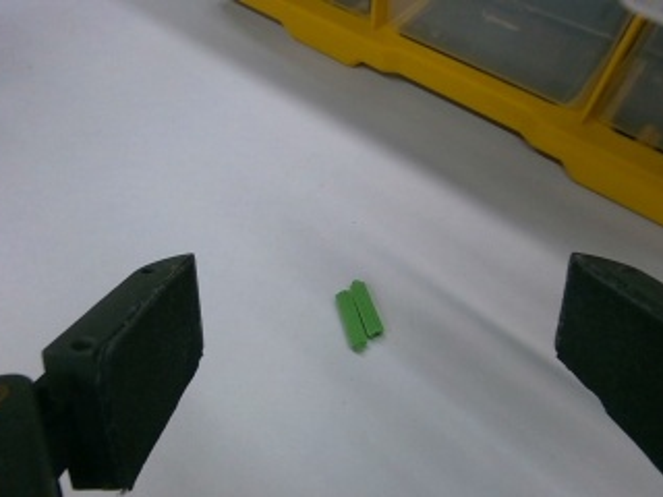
Tell me how far into the scene the point at (x=102, y=390) sits, measured from the camera.
Options: 2.5 inches | 1.2 inches
2.5 inches

depth of the point at (x=496, y=305)
Options: 7.3 inches | 4.8 inches
7.3 inches

How far does the camera sit from the point at (x=587, y=340)?
Options: 1.7 inches | 3.5 inches
3.5 inches

Check whether the distance from the camera to the point at (x=195, y=402) is below 14 inches.
Options: Yes | No
Yes

Which is nearest the camera out of the point at (x=71, y=137) and the point at (x=487, y=276)?
Options: the point at (x=71, y=137) | the point at (x=487, y=276)
the point at (x=487, y=276)

please estimate depth for the point at (x=628, y=102)
Options: 7.4 inches | 3.7 inches
7.4 inches

